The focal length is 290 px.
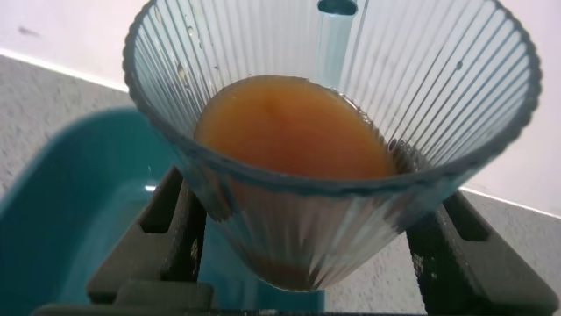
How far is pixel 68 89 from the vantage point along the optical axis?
31.4 centimetres

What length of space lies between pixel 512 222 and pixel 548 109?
0.228m

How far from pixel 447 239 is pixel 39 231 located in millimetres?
244

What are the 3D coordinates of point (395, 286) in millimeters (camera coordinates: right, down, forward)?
(134, 143, 323)

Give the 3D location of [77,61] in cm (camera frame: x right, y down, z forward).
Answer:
(-22.2, -11.0, 31.1)

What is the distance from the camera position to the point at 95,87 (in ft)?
1.073

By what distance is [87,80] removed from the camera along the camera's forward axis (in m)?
0.328

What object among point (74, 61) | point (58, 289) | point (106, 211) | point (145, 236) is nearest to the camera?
point (145, 236)

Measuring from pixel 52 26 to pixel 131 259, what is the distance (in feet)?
1.060

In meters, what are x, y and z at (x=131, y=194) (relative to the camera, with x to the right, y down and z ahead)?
(-0.140, 0.032, 0.270)

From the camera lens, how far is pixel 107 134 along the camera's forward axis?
0.231 m

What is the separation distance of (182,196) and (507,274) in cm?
8.9

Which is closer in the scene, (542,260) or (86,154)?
(86,154)

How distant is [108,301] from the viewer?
0.064 metres

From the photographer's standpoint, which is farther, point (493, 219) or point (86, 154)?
point (493, 219)

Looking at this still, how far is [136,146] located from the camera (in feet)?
0.830

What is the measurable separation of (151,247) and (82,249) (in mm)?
211

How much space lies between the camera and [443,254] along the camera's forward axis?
79 mm

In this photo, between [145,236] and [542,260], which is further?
[542,260]

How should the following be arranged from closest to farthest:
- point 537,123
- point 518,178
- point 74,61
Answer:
point 74,61
point 537,123
point 518,178

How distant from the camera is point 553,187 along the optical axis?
45.0 centimetres

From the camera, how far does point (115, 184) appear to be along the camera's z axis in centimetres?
26.1

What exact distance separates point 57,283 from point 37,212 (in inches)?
2.34
